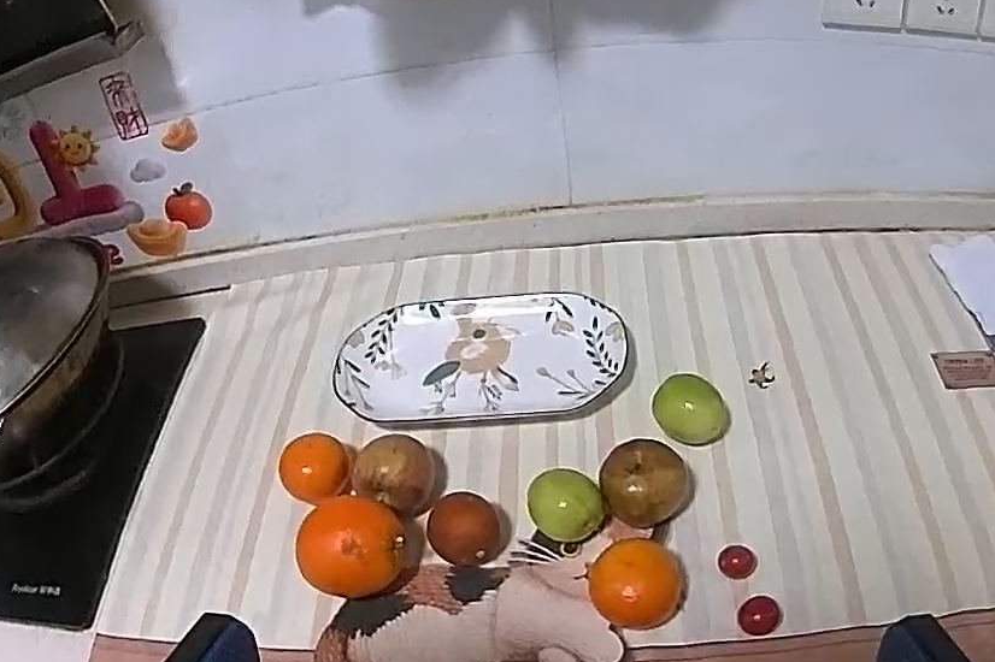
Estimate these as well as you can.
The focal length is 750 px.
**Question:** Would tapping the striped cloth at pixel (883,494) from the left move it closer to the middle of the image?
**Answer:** no

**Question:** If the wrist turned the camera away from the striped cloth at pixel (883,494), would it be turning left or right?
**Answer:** left

